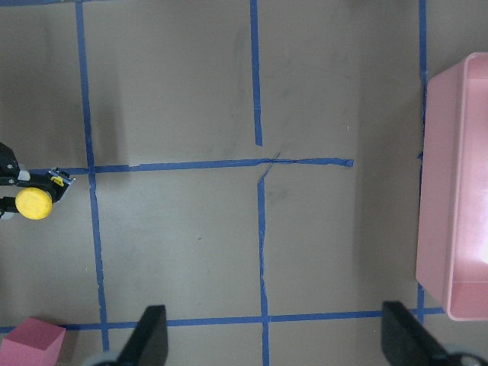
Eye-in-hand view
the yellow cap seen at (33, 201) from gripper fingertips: 13.6 in.
